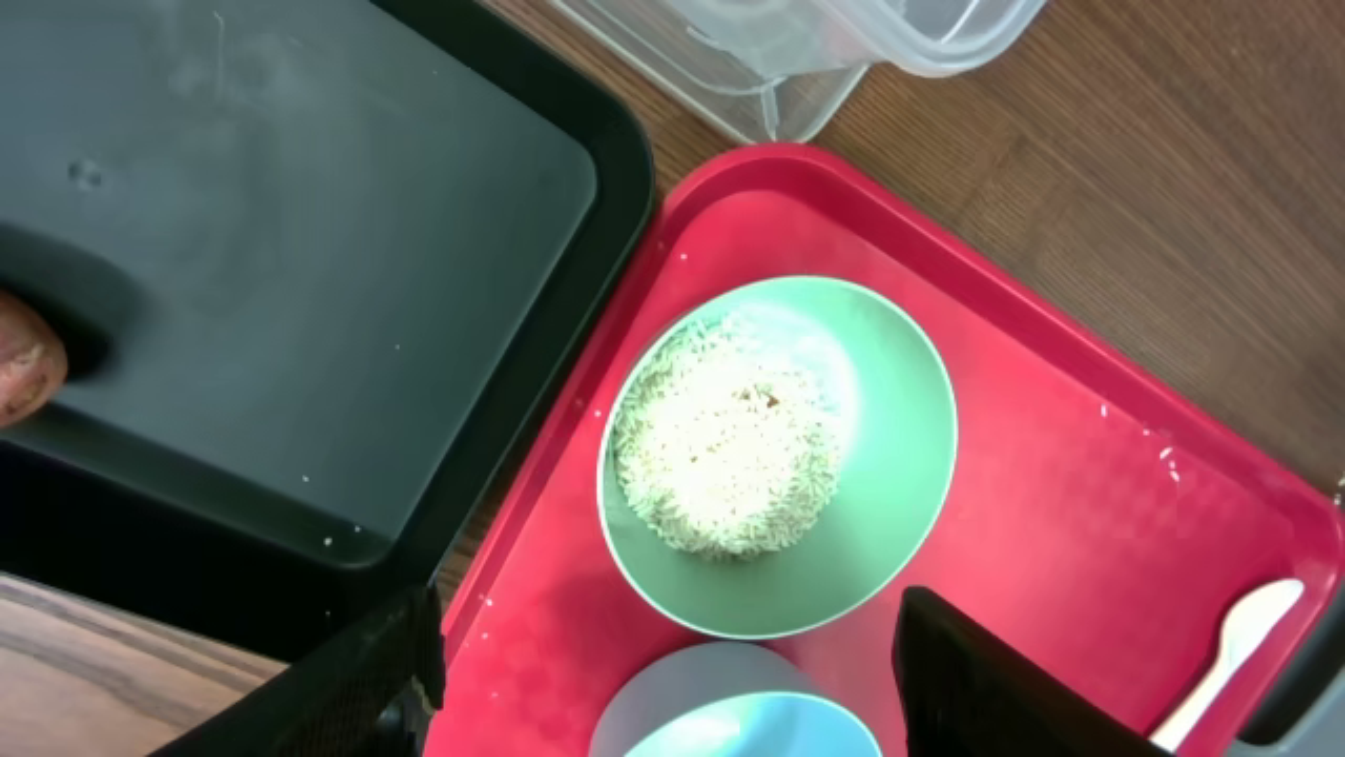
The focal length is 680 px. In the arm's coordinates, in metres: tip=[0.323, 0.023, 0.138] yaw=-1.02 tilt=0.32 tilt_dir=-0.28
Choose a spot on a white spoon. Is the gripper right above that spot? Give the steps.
White spoon: at (1257, 610)
Spot straight below the gripper: (572, 387)
Offset right in the image ≈ 0.342 m
Offset up in the image ≈ -0.136 m
Image right, in the arm's axes = (cos(yaw), sin(yaw)) = (cos(-1.02), sin(-1.02)) = (0.523, -0.852)
Image up, in the arm's axes = (-sin(yaw), cos(yaw)) = (0.852, 0.523)
Move = offset right * image right + offset up * image up = 0.342 * (0.523, -0.852) + (-0.136) * (0.852, 0.523) = (0.063, -0.363) m
Target = tip + move = (0.323, 0.023) + (0.063, -0.363) = (0.386, -0.340) m
Distance to move = sqrt(0.063^2 + (-0.363)^2) = 0.368 m
Lined up (within 0.02 m)? 0.368 >= 0.02, so no
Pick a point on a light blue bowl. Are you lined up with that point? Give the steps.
Light blue bowl: at (721, 701)
Spot straight below the gripper: (572, 387)
Offset right in the image ≈ 0.044 m
Offset up in the image ≈ -0.104 m
Image right, in the arm's axes = (cos(yaw), sin(yaw)) = (cos(-1.02), sin(-1.02)) = (0.523, -0.852)
Image up, in the arm's axes = (-sin(yaw), cos(yaw)) = (0.852, 0.523)
Move = offset right * image right + offset up * image up = 0.044 * (0.523, -0.852) + (-0.104) * (0.852, 0.523) = (-0.066, -0.092) m
Target = tip + move = (0.323, 0.023) + (-0.066, -0.092) = (0.257, -0.069) m
Distance to move = sqrt((-0.066)^2 + (-0.092)^2) = 0.113 m
Lined up (within 0.02 m)? 0.113 >= 0.02, so no
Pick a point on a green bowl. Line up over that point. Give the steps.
Green bowl: at (763, 598)
Spot straight below the gripper: (572, 387)
Offset right in the image ≈ 0.063 m
Offset up in the image ≈ -0.076 m
Image right, in the arm's axes = (cos(yaw), sin(yaw)) = (cos(-1.02), sin(-1.02)) = (0.523, -0.852)
Image up, in the arm's axes = (-sin(yaw), cos(yaw)) = (0.852, 0.523)
Move = offset right * image right + offset up * image up = 0.063 * (0.523, -0.852) + (-0.076) * (0.852, 0.523) = (-0.032, -0.093) m
Target = tip + move = (0.323, 0.023) + (-0.032, -0.093) = (0.291, -0.070) m
Distance to move = sqrt((-0.032)^2 + (-0.093)^2) = 0.098 m
Lined up already (within 0.02 m)? 0.098 >= 0.02, so no
